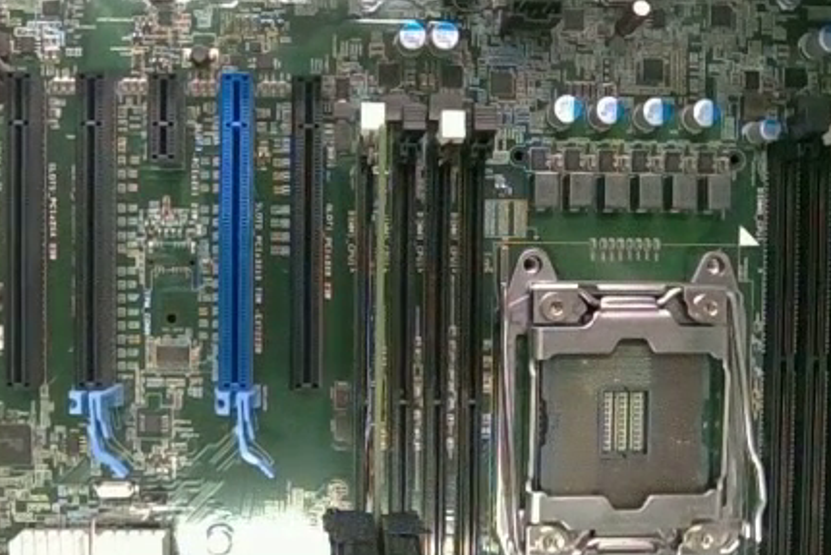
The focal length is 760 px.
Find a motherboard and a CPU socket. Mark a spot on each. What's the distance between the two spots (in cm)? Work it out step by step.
Motherboard: at (507, 236), depth ≈ 22.9 cm
CPU socket: at (627, 449), depth ≈ 22.9 cm
Offset across the image ≈ 7.4 cm
Depth offset = 22.9 - 22.9 = 0.0 cm
Distance = sqrt(offset across the image^2 + depth offset^2) = sqrt(7.4^2 + 0.0^2) = 7.4 cm
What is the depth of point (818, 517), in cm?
23.2
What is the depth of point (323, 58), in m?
0.226
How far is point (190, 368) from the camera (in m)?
0.227
